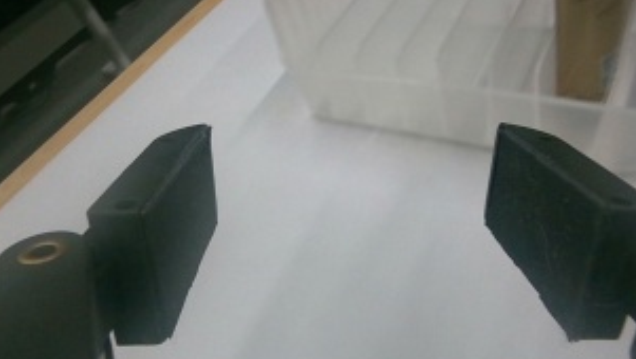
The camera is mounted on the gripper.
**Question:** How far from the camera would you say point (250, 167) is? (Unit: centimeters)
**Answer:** Maybe 31.9 cm.

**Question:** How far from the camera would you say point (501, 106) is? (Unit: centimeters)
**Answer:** Maybe 22.9 cm.

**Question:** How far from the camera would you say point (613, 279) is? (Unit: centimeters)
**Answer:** Maybe 7.5 cm.

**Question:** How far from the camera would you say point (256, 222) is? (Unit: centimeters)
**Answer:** Maybe 28.6 cm.

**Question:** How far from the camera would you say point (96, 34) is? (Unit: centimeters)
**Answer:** Maybe 175.4 cm.

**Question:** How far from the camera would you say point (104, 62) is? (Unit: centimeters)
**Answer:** Maybe 206.9 cm.

